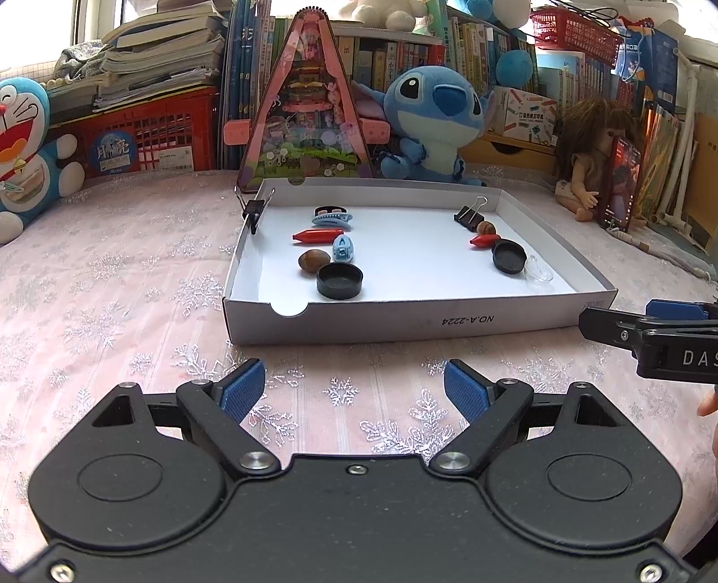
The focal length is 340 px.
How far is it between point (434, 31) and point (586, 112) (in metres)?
0.295

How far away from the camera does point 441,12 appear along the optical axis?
16.47 inches

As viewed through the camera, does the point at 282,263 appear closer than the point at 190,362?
No

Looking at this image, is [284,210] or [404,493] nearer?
[404,493]

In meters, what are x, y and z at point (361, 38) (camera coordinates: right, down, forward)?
(0.007, -0.394, 0.435)

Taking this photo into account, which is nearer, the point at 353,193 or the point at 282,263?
the point at 282,263

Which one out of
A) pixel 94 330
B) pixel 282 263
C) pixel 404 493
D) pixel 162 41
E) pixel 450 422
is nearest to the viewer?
pixel 404 493

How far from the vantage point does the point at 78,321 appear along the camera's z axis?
18.4 centimetres

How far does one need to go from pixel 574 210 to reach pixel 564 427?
1.759 feet

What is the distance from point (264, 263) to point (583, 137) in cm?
54.4

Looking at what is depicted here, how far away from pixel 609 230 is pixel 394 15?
500mm

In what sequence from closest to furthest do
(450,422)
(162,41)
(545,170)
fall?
(450,422)
(162,41)
(545,170)

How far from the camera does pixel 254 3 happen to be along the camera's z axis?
0.340 meters

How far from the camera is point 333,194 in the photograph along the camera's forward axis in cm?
36.7

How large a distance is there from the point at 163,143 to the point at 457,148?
1.454ft

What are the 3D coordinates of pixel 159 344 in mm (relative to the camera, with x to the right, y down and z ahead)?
(-124, 38, 182)

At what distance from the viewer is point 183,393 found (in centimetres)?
8.4

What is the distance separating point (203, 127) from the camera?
16.70 inches

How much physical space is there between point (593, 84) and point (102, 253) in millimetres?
865

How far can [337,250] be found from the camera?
0.262 meters

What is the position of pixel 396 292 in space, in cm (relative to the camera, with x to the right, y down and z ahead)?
(2.9, 0.7, 24.7)

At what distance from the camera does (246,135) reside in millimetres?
404

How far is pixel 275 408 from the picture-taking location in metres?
0.159
